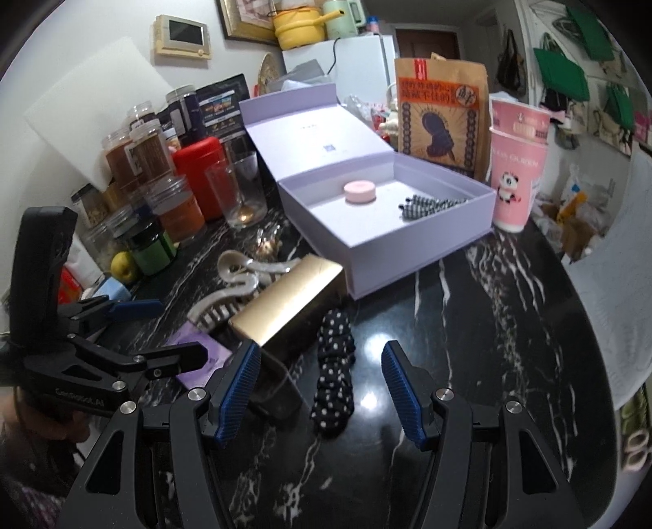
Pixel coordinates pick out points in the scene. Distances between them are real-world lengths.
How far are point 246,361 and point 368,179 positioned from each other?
1.299 ft

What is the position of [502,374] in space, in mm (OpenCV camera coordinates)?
(142, 75, 148)

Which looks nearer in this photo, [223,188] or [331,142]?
[223,188]

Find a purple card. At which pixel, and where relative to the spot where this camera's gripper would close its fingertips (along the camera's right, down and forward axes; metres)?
(214, 356), offset (-0.091, 0.030, 0.063)

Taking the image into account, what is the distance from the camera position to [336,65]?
2.669 ft

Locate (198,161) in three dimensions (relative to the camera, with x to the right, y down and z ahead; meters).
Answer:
(-0.214, -0.203, 0.366)

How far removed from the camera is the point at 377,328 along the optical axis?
0.685 ft

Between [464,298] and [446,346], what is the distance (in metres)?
0.059

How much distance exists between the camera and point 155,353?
118mm

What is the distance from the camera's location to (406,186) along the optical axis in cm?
40.5

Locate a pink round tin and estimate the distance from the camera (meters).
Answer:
(360, 191), 0.364 meters

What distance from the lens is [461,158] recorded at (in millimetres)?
325

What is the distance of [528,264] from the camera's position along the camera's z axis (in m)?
0.224

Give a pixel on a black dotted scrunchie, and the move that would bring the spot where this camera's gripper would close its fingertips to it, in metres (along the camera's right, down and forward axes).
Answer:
(334, 366), offset (0.008, 0.024, 0.033)

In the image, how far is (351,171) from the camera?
15.58 inches

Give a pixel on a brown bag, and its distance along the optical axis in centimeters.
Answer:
(442,118), 30.6 centimeters

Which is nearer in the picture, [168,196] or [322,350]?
[322,350]

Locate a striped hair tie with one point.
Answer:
[432, 204]

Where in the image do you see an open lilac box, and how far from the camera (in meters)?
(408, 252), 0.232 meters

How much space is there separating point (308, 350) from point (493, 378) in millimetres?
154

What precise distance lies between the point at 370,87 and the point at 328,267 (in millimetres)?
1075

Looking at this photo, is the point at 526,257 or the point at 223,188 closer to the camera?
the point at 526,257

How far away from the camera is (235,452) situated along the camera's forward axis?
5.64 inches
